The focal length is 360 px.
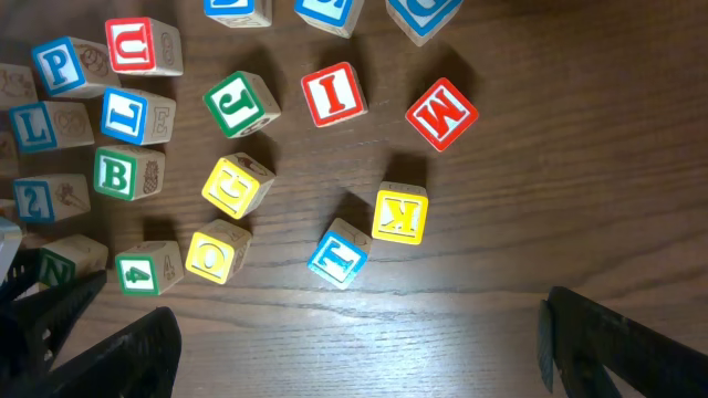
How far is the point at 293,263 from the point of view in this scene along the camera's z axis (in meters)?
0.264

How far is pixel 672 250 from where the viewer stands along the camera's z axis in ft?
0.737

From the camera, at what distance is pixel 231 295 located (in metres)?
0.277

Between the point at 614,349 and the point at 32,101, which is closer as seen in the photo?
the point at 614,349

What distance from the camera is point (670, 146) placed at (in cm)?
21.2

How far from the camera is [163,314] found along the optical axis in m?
0.089

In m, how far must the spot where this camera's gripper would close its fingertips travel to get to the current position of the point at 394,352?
0.195

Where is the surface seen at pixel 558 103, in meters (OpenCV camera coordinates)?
(0.126, -0.057, 0.216)

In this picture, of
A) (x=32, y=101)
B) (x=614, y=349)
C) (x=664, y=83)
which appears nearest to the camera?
(x=614, y=349)

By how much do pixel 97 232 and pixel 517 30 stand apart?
0.333m

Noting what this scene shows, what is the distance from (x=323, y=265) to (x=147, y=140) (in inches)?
5.52

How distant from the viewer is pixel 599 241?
0.230 metres

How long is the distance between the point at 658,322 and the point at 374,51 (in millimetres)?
258

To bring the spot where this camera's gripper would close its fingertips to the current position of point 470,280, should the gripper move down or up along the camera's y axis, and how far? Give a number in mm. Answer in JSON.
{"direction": "down", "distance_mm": 23}

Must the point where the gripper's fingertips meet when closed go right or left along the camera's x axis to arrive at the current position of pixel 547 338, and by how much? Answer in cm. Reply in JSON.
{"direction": "right", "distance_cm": 5.2}

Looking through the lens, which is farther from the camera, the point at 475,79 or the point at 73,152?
the point at 73,152

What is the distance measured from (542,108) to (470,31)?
0.064m

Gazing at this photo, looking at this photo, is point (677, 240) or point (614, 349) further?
point (677, 240)

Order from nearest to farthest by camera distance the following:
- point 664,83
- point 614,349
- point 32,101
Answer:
1. point 614,349
2. point 664,83
3. point 32,101

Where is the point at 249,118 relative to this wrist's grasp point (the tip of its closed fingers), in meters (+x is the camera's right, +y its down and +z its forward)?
(-0.060, -0.082, 0.119)

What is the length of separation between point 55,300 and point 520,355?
31.3cm

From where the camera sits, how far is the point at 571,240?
0.762ft

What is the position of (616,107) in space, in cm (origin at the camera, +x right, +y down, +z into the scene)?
(15.9, -5.3, 21.2)

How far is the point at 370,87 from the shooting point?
22.9 centimetres

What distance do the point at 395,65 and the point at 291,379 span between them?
249 millimetres

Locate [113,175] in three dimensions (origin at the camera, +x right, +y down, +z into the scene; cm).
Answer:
(-15.7, -1.4, 23.5)

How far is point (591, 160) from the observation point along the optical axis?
0.220 metres
